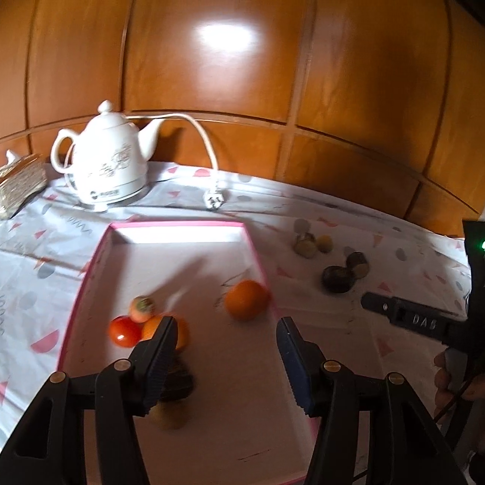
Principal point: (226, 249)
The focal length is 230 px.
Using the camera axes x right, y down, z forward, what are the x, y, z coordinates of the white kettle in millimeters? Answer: (-198, -170, 318)
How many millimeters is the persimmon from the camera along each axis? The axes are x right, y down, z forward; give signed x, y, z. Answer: (-66, 39, 169)
